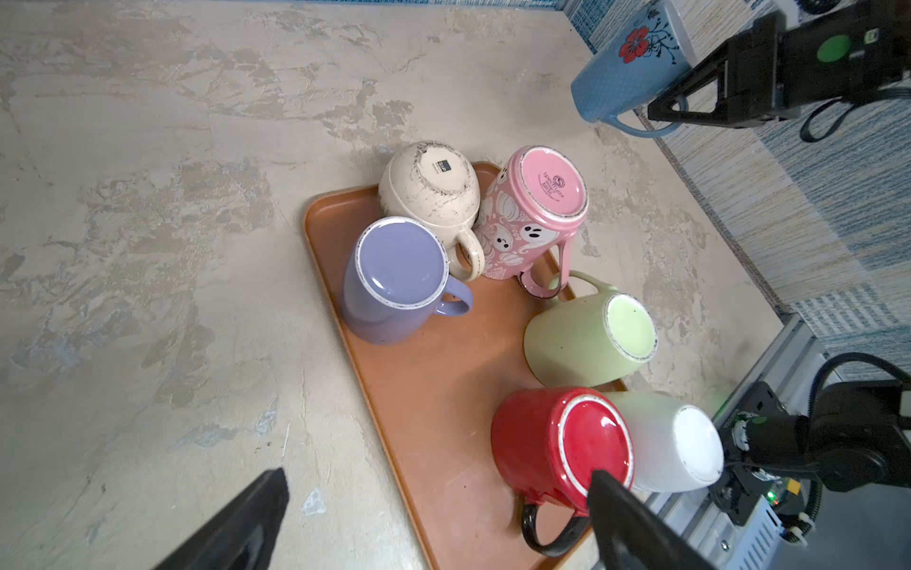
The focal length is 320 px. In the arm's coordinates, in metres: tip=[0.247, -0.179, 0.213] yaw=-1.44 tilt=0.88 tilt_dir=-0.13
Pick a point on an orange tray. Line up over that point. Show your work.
Orange tray: at (438, 381)
Where the gripper would land: (363, 426)
Error right in the picture ≈ 0.067 m
Error up in the picture ≈ 0.037 m
Picture right, in the arm's axes = (cos(yaw), sin(yaw)) = (cos(-1.44), sin(-1.44)) = (0.130, -0.991)
Picture up, in the arm's axes = (-sin(yaw), cos(yaw)) = (0.991, 0.130)
Move = error right × picture right + error up × picture up = 0.067 × (0.130, -0.991) + 0.037 × (0.991, 0.130) = (0.045, -0.062) m
New position = tip + move = (0.247, -0.179) + (0.045, -0.062) = (0.292, -0.241) m
Distance to move = √(0.045² + (-0.062)²) = 0.077 m
Lined up before moving (within 0.02 m)? 0.077 ≥ 0.02, so no
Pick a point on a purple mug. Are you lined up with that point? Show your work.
Purple mug: at (396, 283)
Where the gripper would land: (363, 426)
Error right in the picture ≈ 0.008 m
Error up in the picture ≈ 0.094 m
Picture right, in the arm's axes = (cos(yaw), sin(yaw)) = (cos(-1.44), sin(-1.44)) = (0.130, -0.991)
Picture up, in the arm's axes = (-sin(yaw), cos(yaw)) = (0.991, 0.130)
Move = error right × picture right + error up × picture up = 0.008 × (0.130, -0.991) + 0.094 × (0.991, 0.130) = (0.094, 0.004) m
New position = tip + move = (0.247, -0.179) + (0.094, 0.004) = (0.341, -0.175) m
Distance to move = √(0.094² + 0.004²) = 0.094 m
Lined up (within 0.02 m)? 0.094 ≥ 0.02, so no
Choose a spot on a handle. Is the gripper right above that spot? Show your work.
Handle: at (450, 307)
Where the gripper would land: (363, 426)
Error right in the picture ≈ 0.075 m
Error up in the picture ≈ 0.100 m
Picture right, in the arm's axes = (cos(yaw), sin(yaw)) = (cos(-1.44), sin(-1.44)) = (0.130, -0.991)
Picture up, in the arm's axes = (-sin(yaw), cos(yaw)) = (0.991, 0.130)
Move = error right × picture right + error up × picture up = 0.075 × (0.130, -0.991) + 0.100 × (0.991, 0.130) = (0.109, -0.061) m
New position = tip + move = (0.247, -0.179) + (0.109, -0.061) = (0.356, -0.240) m
Distance to move = √(0.109² + (-0.061)²) = 0.125 m
Lined up (within 0.02 m)? 0.125 ≥ 0.02, so no
